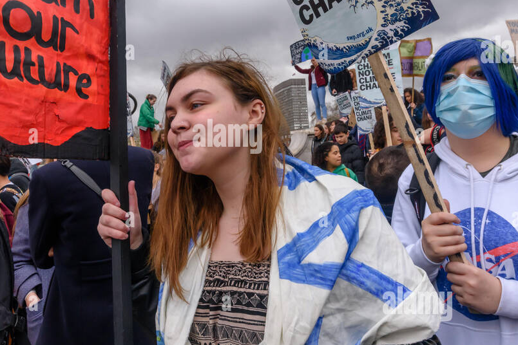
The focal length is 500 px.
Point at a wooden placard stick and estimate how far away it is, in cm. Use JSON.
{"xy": [410, 140], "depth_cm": 116.2}
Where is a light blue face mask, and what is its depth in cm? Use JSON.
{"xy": [466, 107], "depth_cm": 125.8}
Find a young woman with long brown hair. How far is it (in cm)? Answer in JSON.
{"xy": [274, 268], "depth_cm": 97.8}
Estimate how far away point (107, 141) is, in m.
1.285
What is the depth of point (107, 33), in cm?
130.9
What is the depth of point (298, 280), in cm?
94.2
